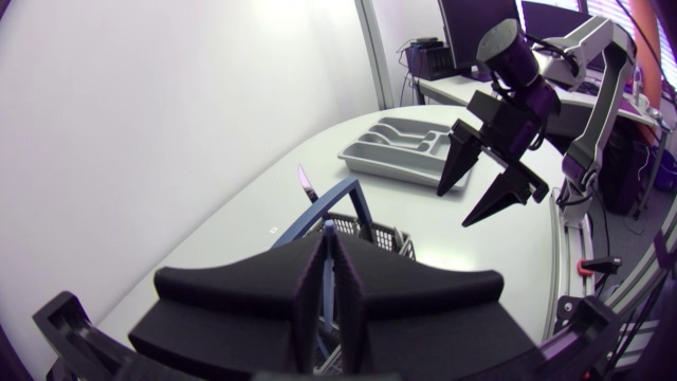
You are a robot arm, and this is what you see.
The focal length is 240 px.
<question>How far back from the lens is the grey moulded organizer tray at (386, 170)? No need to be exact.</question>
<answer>Close to 61 centimetres.</answer>
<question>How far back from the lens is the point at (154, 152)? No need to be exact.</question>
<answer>Close to 55 centimetres.</answer>
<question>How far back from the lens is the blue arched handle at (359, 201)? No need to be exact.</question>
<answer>Close to 32 centimetres.</answer>
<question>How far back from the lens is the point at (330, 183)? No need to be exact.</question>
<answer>Close to 68 centimetres.</answer>
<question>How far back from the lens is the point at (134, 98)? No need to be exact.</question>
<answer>Close to 47 centimetres.</answer>
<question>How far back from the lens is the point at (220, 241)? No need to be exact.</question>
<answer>Close to 58 centimetres.</answer>
